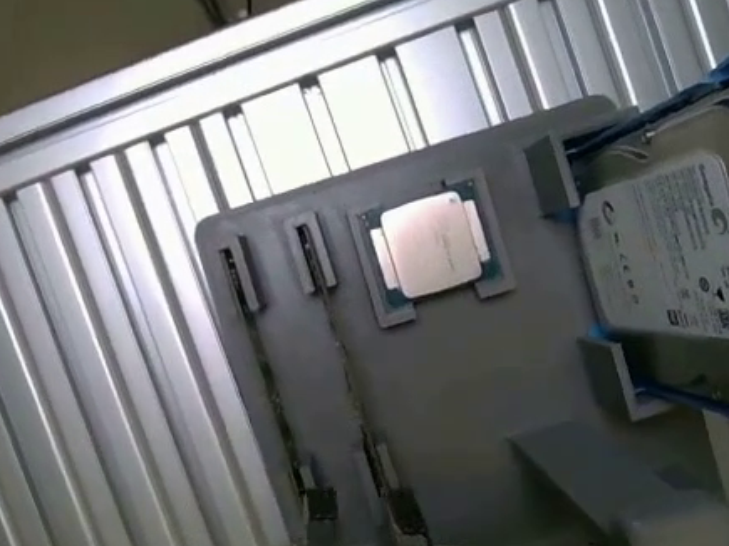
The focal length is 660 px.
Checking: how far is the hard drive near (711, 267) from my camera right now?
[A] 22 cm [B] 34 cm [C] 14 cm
A
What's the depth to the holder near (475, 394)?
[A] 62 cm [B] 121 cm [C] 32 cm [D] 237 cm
C
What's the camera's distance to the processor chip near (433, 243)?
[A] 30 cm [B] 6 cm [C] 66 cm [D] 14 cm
A
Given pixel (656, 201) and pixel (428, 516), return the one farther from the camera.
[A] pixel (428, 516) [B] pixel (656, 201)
A
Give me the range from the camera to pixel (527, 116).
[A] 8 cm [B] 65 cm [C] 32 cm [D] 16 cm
C
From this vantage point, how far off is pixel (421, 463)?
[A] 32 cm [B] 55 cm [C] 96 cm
A
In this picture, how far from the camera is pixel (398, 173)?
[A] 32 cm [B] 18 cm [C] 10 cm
A
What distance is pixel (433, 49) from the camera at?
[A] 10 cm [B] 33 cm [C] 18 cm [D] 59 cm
B
